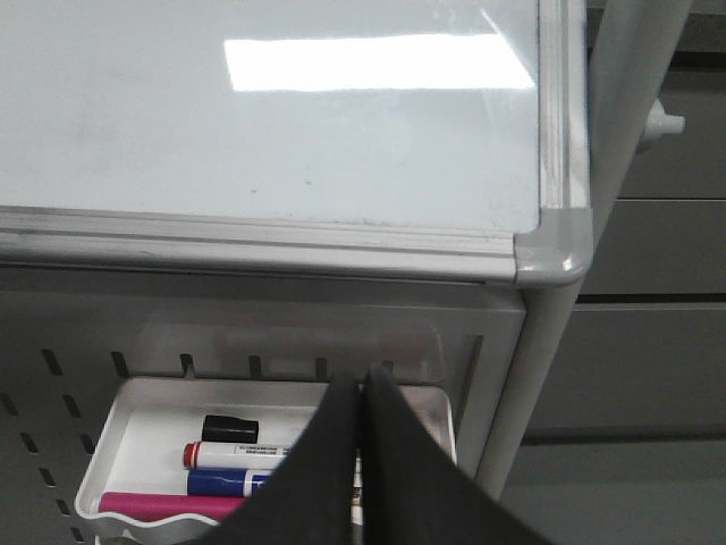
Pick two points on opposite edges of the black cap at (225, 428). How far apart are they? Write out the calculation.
Actual span ≈ 3.2 cm
Endpoints: (203, 428), (258, 430)
Span in the image = √((258 - 203)² + (430 - 428)²) = 55 px
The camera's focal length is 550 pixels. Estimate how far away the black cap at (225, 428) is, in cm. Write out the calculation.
Depth = focal length · actual span / span in the image = 550 · 3.2 / 55 = 32.0 cm
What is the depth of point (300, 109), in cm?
23.2
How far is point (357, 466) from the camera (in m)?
0.107
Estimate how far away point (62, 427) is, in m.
0.374
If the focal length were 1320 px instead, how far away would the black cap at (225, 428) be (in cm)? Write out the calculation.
Depth = focal length · actual span / span in the image = 1320 · 3.2 / 55 = 76.8 cm
